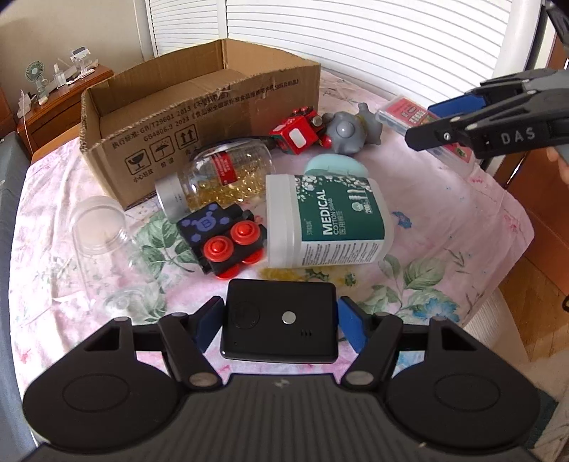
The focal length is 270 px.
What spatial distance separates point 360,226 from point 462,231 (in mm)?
128

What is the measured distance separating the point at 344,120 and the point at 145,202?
8.22 inches

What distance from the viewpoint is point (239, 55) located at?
0.350m

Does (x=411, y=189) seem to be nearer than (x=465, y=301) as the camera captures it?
No

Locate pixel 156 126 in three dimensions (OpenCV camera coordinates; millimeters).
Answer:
(-101, -91, 184)

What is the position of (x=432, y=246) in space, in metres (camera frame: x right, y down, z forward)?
(0.129, 0.006, 0.198)

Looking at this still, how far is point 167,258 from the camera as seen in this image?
0.633 ft

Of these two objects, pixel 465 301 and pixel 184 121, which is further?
pixel 184 121

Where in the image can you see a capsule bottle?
(217, 178)

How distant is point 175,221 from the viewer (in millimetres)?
192

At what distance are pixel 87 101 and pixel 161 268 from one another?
0.275m

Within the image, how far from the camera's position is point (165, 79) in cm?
35.1

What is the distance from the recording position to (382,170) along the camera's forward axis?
0.251 meters

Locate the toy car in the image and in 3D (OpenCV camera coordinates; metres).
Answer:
(222, 236), at (-0.038, -0.002, 0.171)

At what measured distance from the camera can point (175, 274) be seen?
7.29 inches

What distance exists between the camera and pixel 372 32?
15.22 inches

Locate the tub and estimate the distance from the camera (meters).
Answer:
[326, 220], 0.160 meters

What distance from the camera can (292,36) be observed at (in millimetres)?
519

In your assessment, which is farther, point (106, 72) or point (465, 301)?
point (106, 72)

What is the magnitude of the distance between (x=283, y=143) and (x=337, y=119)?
0.063 m
